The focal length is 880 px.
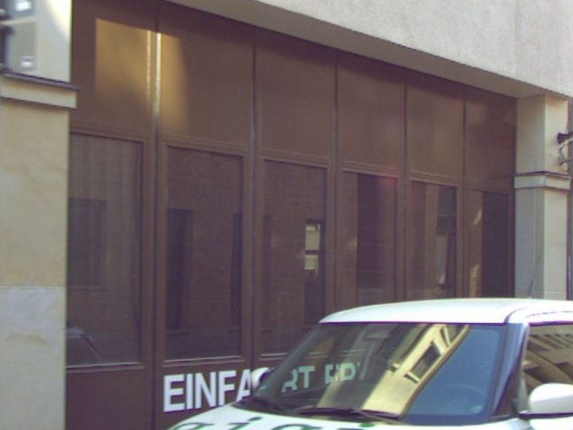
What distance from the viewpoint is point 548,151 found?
11845 millimetres

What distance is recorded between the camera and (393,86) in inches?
395

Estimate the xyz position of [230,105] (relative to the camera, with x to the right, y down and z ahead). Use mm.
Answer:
(-533, -973, 8229)

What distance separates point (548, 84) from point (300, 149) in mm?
4311

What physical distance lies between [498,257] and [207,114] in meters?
5.41

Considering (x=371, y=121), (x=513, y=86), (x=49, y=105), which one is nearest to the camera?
(x=49, y=105)

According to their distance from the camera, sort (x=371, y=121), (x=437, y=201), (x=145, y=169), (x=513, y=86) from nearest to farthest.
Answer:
(x=145, y=169) < (x=371, y=121) < (x=437, y=201) < (x=513, y=86)

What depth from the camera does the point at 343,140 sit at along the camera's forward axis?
943 cm

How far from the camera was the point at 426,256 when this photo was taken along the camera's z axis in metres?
10.5

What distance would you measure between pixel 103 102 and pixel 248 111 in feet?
5.55

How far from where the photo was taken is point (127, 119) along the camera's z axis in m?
7.32

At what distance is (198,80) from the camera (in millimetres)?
7946

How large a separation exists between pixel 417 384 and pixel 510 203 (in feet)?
23.1

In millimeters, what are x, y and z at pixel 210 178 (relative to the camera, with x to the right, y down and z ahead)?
(-704, -323, 8056)

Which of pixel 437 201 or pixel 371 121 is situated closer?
pixel 371 121

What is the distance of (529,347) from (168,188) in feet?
13.9

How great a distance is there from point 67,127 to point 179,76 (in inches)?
52.1

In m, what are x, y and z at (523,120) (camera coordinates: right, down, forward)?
(2.98, -1.15, 12.06)

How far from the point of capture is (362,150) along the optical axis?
9652 mm

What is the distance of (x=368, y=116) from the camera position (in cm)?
976

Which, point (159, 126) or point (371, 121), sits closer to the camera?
point (159, 126)

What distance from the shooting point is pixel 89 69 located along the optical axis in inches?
279

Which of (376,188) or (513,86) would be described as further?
(513,86)
